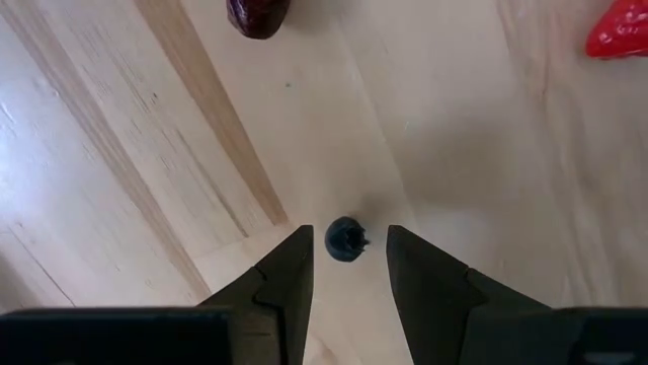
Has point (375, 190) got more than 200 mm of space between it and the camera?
no
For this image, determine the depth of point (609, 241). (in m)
~0.123 m
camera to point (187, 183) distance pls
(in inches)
~4.8 in
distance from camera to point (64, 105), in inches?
~4.5 in
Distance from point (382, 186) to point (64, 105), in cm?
~11.7 cm
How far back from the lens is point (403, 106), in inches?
~4.4 in
